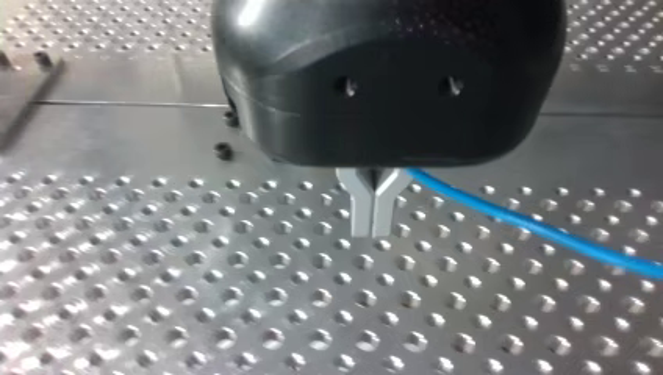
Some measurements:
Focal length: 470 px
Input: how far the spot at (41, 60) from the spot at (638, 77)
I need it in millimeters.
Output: 418 mm
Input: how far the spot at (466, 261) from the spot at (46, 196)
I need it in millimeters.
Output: 220 mm
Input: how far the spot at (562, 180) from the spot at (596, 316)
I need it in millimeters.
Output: 85 mm
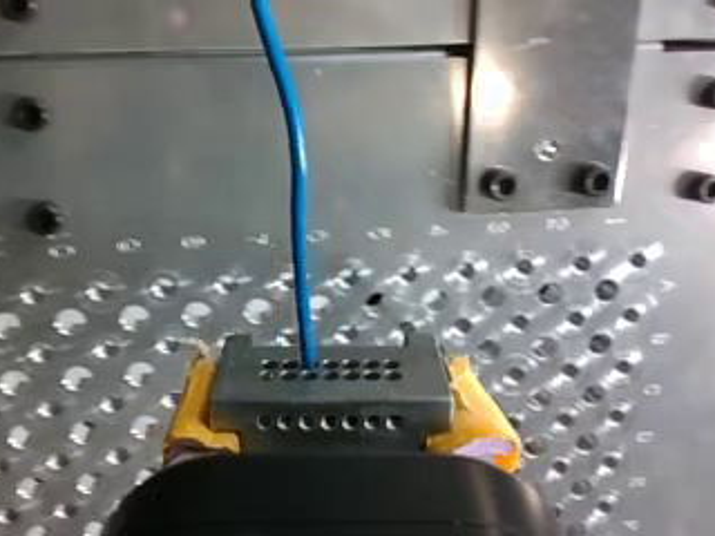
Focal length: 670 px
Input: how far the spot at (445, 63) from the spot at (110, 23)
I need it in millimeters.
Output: 98 mm
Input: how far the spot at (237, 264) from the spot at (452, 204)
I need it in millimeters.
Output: 72 mm
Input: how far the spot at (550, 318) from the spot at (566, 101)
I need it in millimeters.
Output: 73 mm
